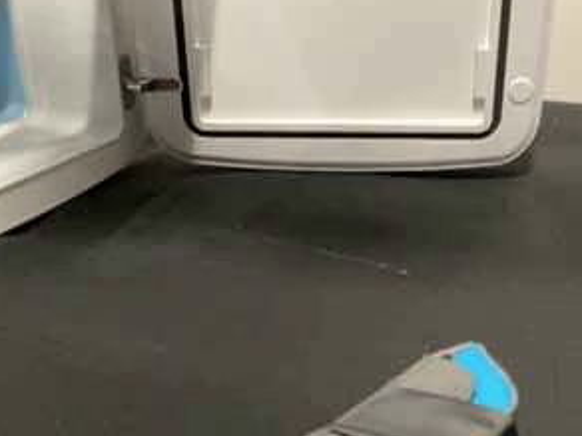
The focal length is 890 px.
- Could you estimate how far pixel (256, 8) is from the camera? Reply in plain English.
- The camera sees pixel (256, 8) at a depth of 0.592 m.
- Please determine whether pixel (252, 433) is closer to the camera than pixel (351, 6).
- yep
- Could you estimate how far pixel (475, 243) is from the camera? Reply in plain English.
- The depth of pixel (475, 243) is 0.503 m.
- Distance of pixel (403, 218) from camera < 1.2 m?
- yep
